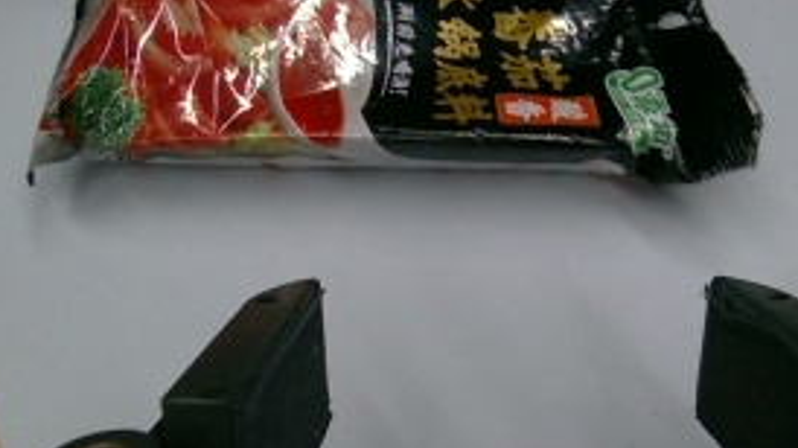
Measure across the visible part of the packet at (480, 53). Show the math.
Actual size ≈ 21.6 cm
Edges: (65, 53), (729, 53)
Size in the image = 729 - 65 = 664 px
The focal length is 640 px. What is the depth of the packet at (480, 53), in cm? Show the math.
Distance = focal length * actual size / size in the image = 640 * 21.6 / 664 = 20.8 cm
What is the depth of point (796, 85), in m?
0.266
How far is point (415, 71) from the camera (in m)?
0.202
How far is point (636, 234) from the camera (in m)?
0.216
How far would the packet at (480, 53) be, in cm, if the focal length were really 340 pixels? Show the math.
Distance = focal length * actual size / size in the image = 340 * 21.6 / 664 = 11.1 cm
